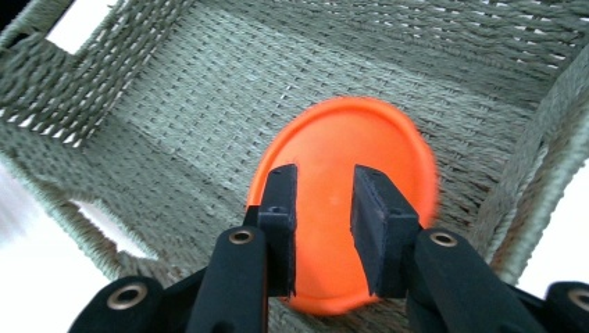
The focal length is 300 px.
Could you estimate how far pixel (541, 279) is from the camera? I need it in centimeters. about 18.6 cm
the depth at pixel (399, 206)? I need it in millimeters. about 77 mm
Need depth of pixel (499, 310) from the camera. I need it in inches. about 1.9 in
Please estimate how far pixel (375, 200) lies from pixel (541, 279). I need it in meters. about 0.179 m
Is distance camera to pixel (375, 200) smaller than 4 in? yes
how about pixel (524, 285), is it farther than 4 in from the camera yes
